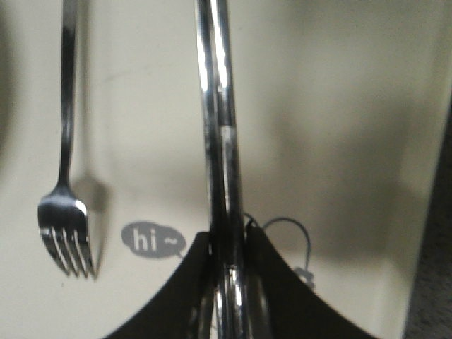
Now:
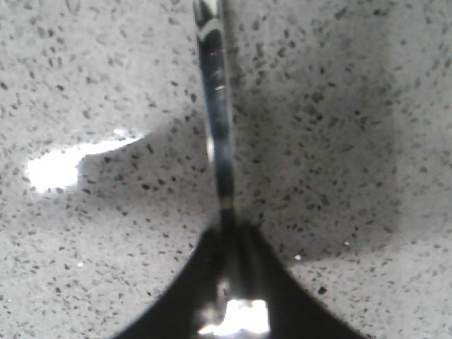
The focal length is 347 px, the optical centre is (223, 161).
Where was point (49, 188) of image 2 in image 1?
out of view
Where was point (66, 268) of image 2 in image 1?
out of view
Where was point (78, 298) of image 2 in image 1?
out of view
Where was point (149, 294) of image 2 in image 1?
out of view
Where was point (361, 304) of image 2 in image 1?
out of view
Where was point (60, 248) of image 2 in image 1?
out of view
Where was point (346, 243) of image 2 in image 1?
out of view
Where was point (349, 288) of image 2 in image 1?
out of view
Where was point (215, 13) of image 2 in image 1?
out of view
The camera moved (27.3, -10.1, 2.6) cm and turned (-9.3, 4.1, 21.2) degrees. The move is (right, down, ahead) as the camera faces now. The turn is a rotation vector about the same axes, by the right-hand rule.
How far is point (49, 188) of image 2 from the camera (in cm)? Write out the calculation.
Same point in image 1: out of view, so can't triangulate
Estimated depth ≈ 11.3 cm
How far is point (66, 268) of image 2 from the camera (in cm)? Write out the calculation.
Same point in image 1: out of view, so can't triangulate
Estimated depth ≈ 12.4 cm
